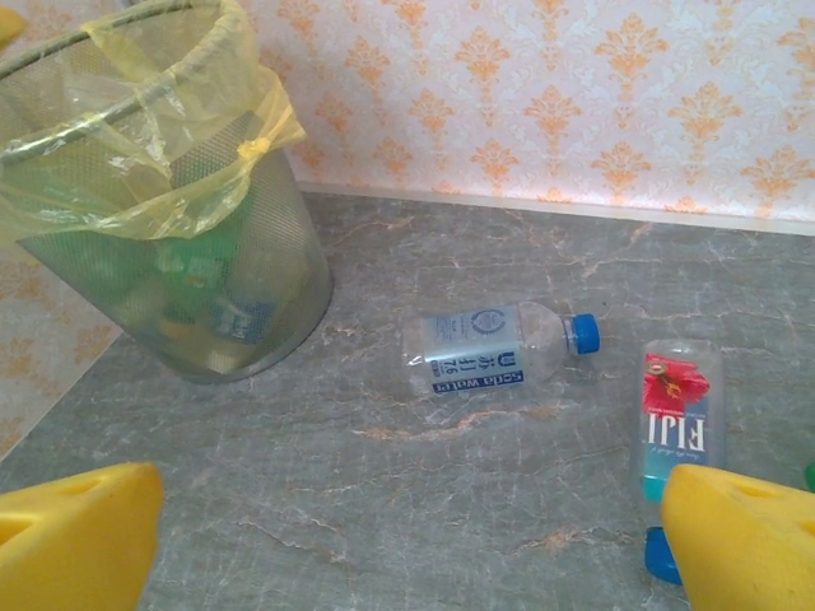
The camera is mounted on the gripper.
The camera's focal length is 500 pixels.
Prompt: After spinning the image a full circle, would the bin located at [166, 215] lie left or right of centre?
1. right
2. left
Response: 2

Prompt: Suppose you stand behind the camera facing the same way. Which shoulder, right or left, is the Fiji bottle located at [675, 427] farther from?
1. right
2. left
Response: 2

